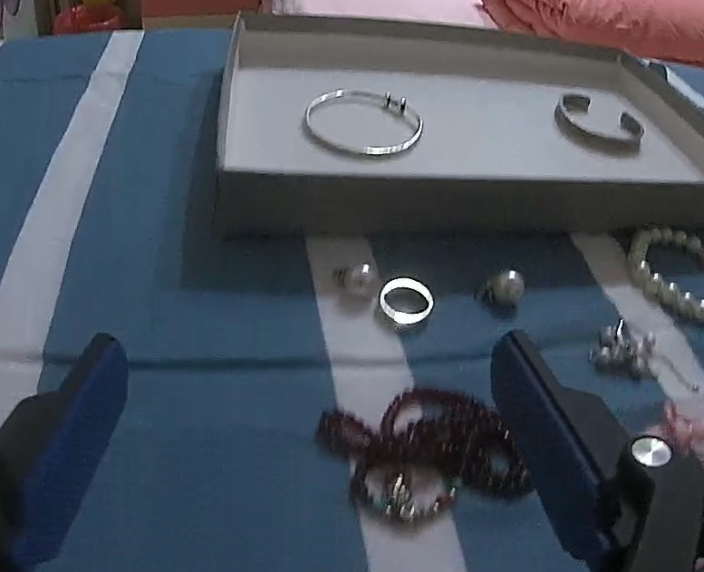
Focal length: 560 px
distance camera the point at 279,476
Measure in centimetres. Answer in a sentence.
In this image, the depth of the point at 279,476 is roughly 16.3 cm.
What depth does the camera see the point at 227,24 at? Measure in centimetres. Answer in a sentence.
The distance between the lens and the point at 227,24 is 179.1 cm.
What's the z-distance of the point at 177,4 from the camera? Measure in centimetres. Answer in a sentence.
From where the picture was taken, the point at 177,4 is about 170.0 cm away.
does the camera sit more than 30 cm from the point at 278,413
no
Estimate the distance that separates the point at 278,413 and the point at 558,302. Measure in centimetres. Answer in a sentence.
The actual distance between the point at 278,413 and the point at 558,302 is close to 12.8 cm.
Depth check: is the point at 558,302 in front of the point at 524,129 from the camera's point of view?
yes
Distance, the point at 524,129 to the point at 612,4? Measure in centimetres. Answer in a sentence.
The point at 612,4 lies at a distance from the point at 524,129 of about 107.1 cm.
